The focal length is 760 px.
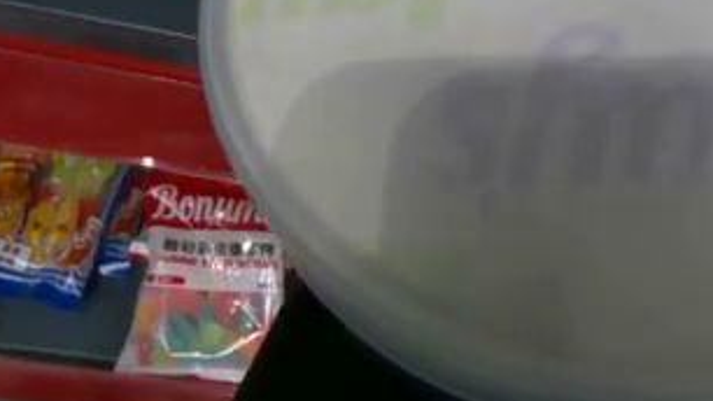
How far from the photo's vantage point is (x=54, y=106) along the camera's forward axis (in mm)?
263

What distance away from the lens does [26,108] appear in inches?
10.42

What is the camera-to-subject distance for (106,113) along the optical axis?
263mm

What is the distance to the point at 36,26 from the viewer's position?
0.857 feet

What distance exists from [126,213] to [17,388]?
14.4cm

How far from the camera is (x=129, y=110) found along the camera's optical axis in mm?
262

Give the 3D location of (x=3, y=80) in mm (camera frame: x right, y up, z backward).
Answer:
(-109, 39, -261)

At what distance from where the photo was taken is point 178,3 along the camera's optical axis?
10.71 inches

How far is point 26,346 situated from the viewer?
0.623 meters

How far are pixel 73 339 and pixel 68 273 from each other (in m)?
0.049

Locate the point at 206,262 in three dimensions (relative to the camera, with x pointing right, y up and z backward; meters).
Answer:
(-0.113, -0.046, -0.627)

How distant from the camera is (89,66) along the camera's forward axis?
0.255m

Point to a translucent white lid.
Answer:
(634, 59)
